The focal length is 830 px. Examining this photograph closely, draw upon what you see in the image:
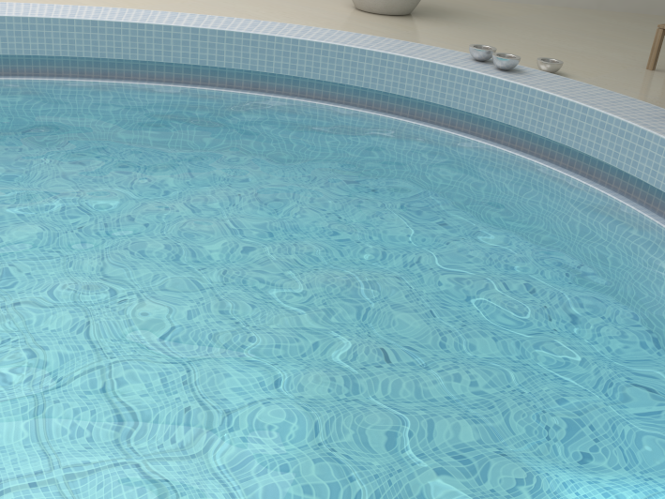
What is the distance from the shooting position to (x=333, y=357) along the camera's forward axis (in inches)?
89.9

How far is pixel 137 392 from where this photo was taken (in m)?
2.05

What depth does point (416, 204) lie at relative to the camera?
11.0ft

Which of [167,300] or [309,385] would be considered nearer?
[309,385]

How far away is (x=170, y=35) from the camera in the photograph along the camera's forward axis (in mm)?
4433

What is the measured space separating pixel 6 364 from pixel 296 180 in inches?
64.5

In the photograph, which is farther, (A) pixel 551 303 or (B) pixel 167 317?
(A) pixel 551 303

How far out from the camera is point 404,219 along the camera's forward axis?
3213 mm

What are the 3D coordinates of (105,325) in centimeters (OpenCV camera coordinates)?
(-64, 21, 231)

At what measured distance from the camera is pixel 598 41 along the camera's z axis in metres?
5.57

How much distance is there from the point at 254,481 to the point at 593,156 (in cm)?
249

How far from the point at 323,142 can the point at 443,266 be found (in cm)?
130

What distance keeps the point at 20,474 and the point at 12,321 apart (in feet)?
2.10

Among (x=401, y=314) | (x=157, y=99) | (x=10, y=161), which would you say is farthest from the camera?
(x=157, y=99)

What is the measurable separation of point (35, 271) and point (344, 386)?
3.49 feet

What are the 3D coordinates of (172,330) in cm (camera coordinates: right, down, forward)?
(-45, 23, 232)

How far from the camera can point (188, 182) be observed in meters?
3.33

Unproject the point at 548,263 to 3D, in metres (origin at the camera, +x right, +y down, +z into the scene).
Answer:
(0.76, 0.05, 2.98)

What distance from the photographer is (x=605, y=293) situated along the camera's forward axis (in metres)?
2.81

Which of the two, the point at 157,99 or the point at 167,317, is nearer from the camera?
the point at 167,317

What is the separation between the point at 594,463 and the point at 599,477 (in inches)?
1.9

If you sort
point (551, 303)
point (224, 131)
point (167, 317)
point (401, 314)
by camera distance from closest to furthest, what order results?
1. point (167, 317)
2. point (401, 314)
3. point (551, 303)
4. point (224, 131)

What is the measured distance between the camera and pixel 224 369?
2180mm
